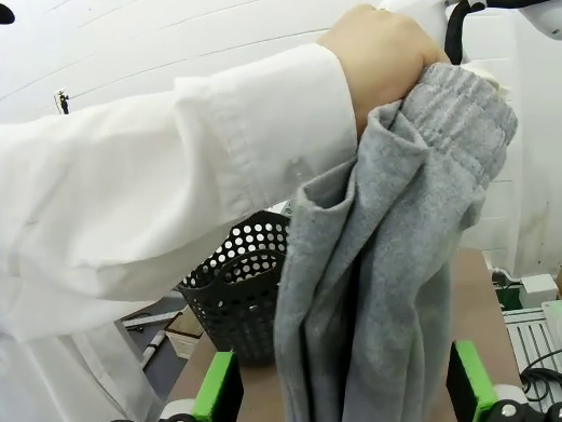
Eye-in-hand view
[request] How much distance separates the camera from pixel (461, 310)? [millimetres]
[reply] roughly 669 mm
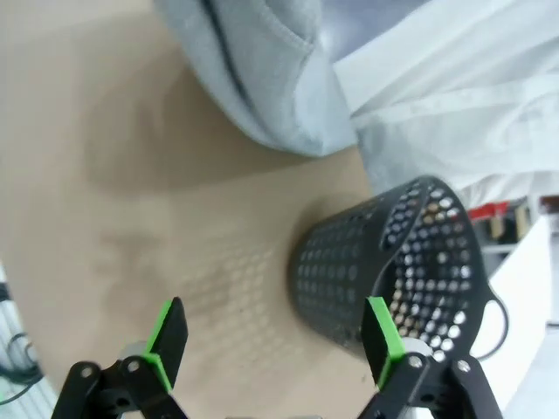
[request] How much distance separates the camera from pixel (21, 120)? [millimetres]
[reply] roughly 309 mm
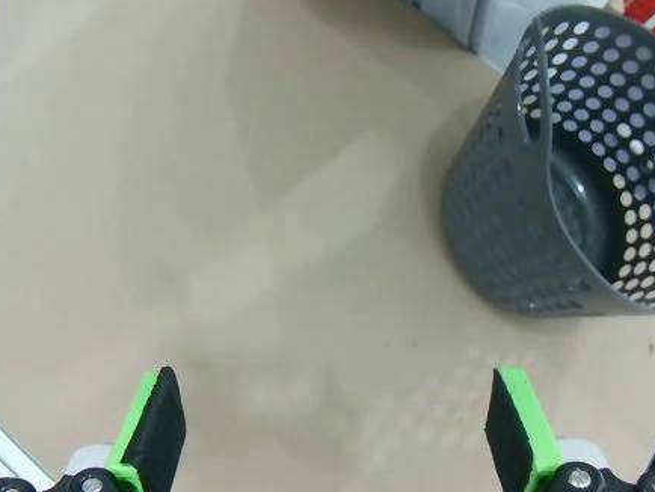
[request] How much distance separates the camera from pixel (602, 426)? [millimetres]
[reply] roughly 505 mm
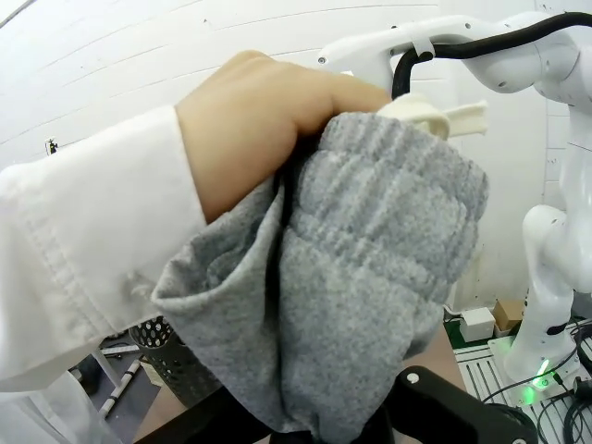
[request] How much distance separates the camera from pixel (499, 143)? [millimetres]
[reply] roughly 1460 mm
